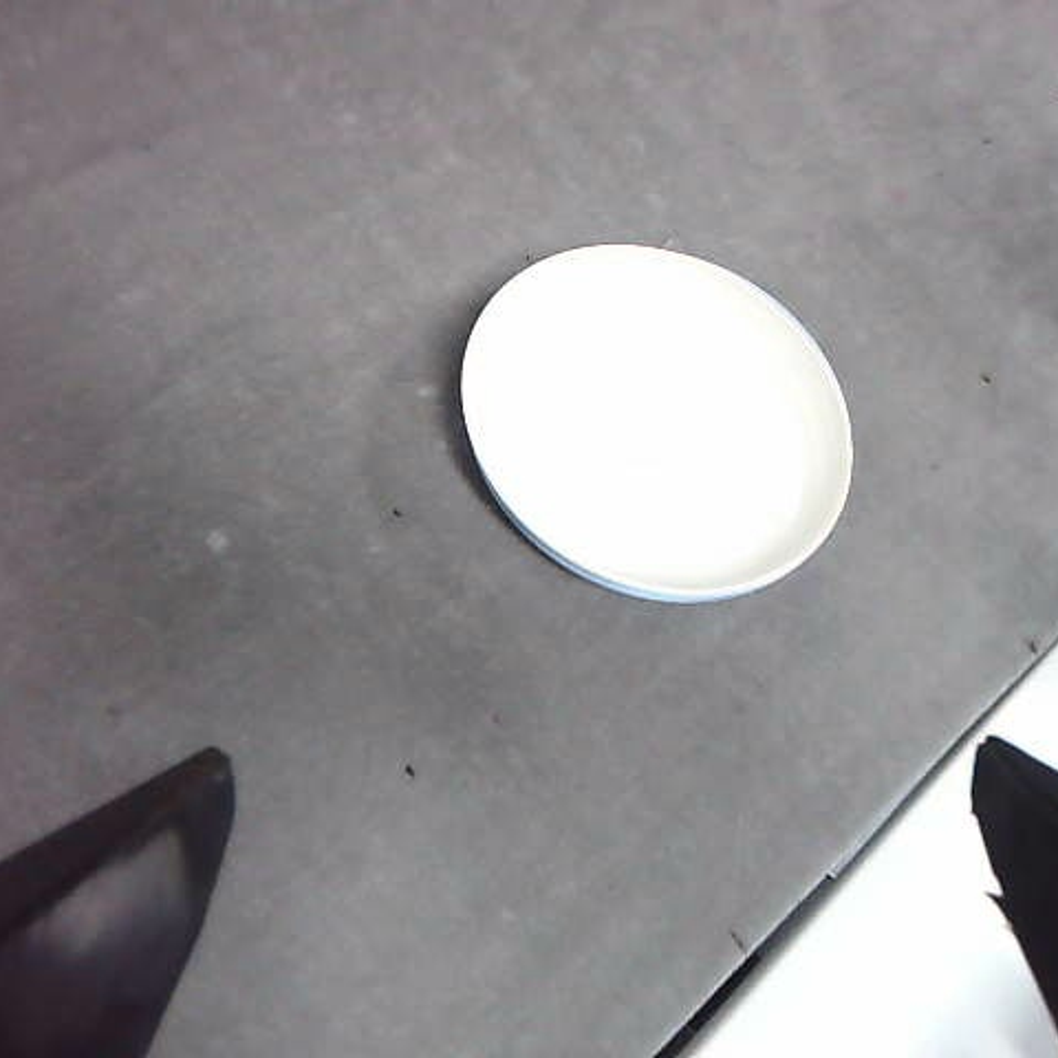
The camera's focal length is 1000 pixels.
Can you estimate how wide the white plate at (657, 417) actually is?
1) 202 millimeters 2) 406 millimeters
Answer: 1
Find the distance between the white plate at (657, 417) and the camera.
1) 239 millimeters 2) 351 millimeters 3) 760 millimeters 4) 517 millimeters
Answer: 4
